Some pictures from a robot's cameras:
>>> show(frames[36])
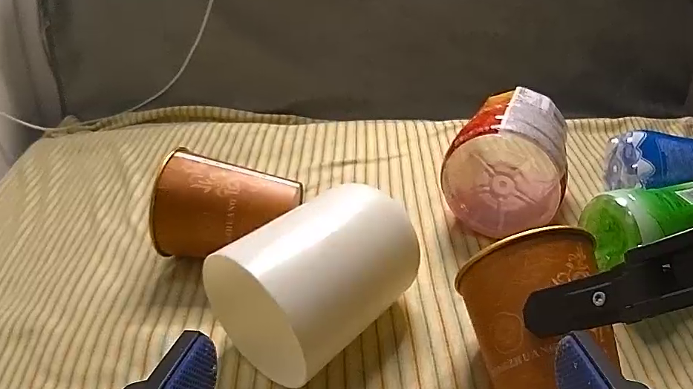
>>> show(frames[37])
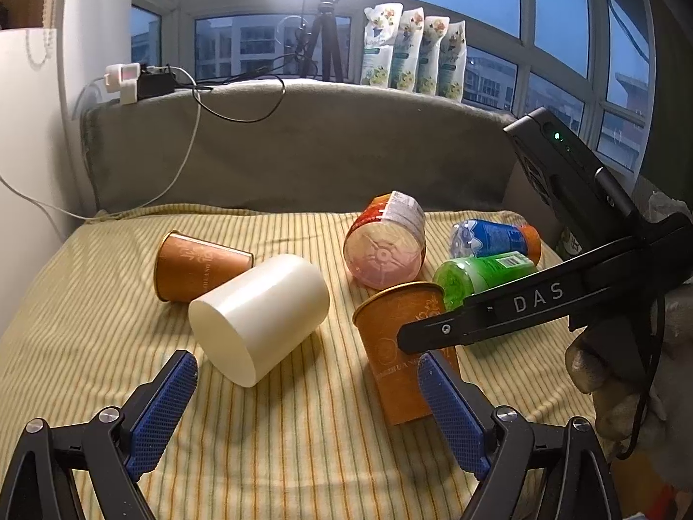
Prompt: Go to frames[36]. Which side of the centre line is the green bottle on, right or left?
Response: right

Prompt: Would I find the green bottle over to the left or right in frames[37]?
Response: right

